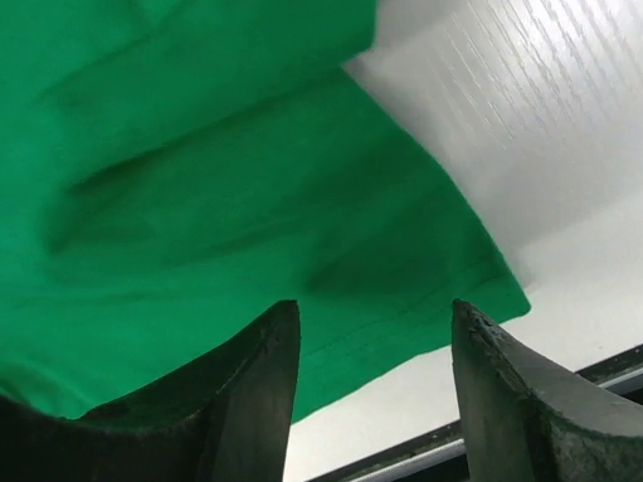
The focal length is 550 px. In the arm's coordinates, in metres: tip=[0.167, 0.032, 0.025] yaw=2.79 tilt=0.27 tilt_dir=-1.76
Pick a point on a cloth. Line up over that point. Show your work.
Cloth: pixel (130, 171)
Where the gripper would land: (378, 290)
Error right in the picture ~ -0.061 m
Error up in the picture ~ 0.041 m
Picture right, in the arm's axes = (cos(yaw), sin(yaw)) = (cos(2.79), sin(2.79)) = (-0.939, 0.344)
Picture up, in the arm's axes = (-sin(yaw), cos(yaw)) = (-0.344, -0.939)
Move = error right * picture right + error up * picture up = -0.061 * (-0.939, 0.344) + 0.041 * (-0.344, -0.939) = (0.043, -0.059) m
New position = tip + move = (0.167, 0.032) + (0.043, -0.059) = (0.210, -0.027) m
Length of the move = sqrt(0.043**2 + (-0.059)**2) = 0.073 m
Lined up to begin with (within 0.02 m)? 0.073 >= 0.02, so no
